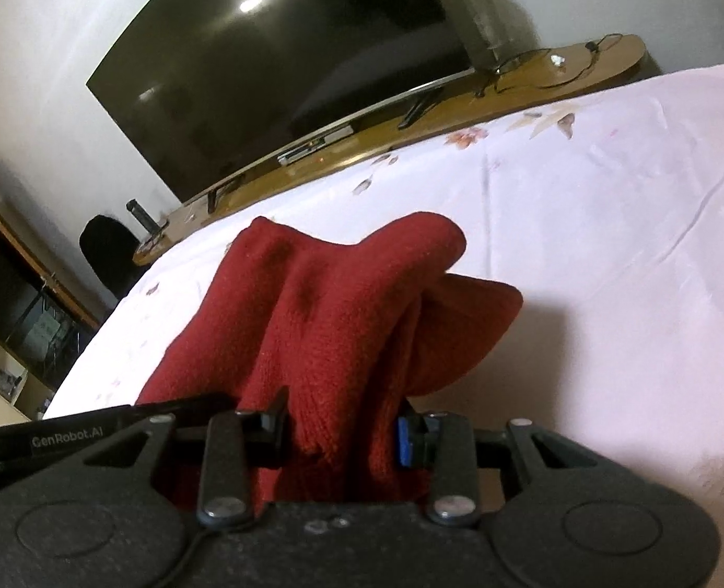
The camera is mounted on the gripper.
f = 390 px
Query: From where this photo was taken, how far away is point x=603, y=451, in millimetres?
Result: About 168 mm from the camera.
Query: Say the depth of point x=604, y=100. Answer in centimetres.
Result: It's roughly 40.3 cm from the lens.
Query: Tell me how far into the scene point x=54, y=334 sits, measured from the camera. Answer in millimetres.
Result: I'd estimate 3278 mm.
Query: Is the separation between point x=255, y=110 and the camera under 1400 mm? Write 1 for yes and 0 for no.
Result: 1
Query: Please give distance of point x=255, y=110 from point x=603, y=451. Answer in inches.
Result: The distance is about 46.6 in.
